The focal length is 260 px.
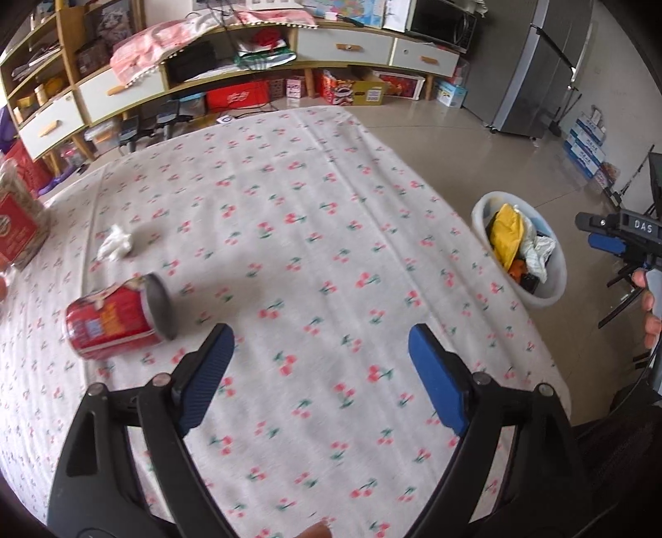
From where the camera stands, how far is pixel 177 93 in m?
0.78

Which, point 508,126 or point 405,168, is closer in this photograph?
point 405,168

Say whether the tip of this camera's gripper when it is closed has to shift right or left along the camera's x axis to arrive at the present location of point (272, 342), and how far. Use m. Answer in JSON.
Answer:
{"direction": "left", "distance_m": 0.034}

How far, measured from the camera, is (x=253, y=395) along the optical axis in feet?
0.50

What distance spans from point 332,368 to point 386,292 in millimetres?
74

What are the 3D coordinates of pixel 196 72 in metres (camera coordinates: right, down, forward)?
(-0.510, -0.776, 0.744)

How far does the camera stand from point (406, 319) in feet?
0.62

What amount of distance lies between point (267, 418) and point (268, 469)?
39mm

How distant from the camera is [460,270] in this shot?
8.72 inches

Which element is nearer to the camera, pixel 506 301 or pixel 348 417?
pixel 348 417

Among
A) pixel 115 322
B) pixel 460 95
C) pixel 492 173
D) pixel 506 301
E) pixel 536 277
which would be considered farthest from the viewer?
pixel 460 95

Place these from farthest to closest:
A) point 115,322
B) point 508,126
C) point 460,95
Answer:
point 460,95
point 508,126
point 115,322

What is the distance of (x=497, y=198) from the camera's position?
0.31 meters

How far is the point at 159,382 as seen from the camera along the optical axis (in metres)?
0.06

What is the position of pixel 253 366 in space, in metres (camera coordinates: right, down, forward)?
(-0.046, 0.074, 0.163)

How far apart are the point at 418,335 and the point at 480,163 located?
116.2 cm

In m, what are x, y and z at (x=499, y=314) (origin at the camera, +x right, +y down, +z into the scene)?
(0.175, 0.053, 0.200)

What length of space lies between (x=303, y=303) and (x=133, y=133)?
1019 millimetres

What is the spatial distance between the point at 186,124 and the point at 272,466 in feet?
3.88

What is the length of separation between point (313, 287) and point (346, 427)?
10.9 centimetres

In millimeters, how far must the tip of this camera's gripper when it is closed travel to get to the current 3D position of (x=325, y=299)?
64

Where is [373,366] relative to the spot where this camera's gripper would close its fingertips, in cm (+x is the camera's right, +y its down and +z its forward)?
(3.8, 4.1, 3.8)

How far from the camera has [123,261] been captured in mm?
193

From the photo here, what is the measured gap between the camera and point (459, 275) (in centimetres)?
21.7

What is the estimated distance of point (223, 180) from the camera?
25.2cm

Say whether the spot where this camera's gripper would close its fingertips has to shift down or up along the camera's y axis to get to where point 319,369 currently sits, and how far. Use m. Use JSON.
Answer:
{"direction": "down", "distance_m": 0.041}

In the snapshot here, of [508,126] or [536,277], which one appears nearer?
[536,277]
